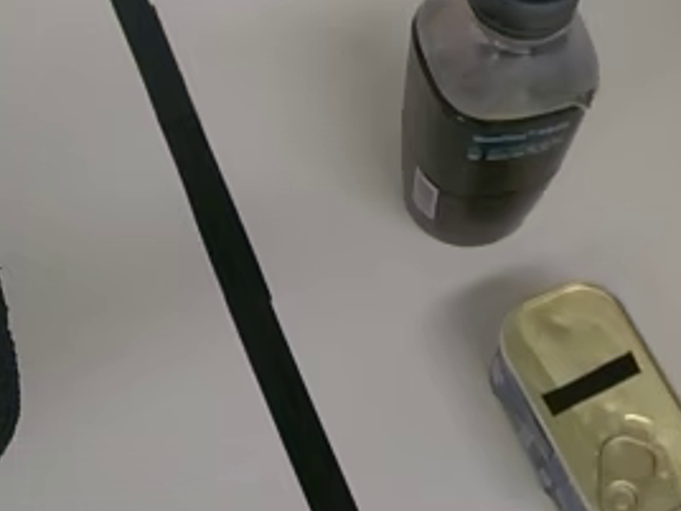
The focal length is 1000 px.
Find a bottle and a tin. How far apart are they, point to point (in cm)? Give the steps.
Bottle: pixel (494, 115), depth: about 36.9 cm
Tin: pixel (603, 418), depth: about 39.8 cm
Difference in the image plane: about 12.5 cm
Depth difference = 39.8 - 36.9 = 2.9 cm
Straight-line distance = sqrt(difference in the image plane^2 + depth difference^2) = sqrt(12.5^2 + 2.9^2) = 12.8 cm
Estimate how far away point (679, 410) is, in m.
0.40
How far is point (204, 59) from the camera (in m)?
0.51
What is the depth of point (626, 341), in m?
0.41
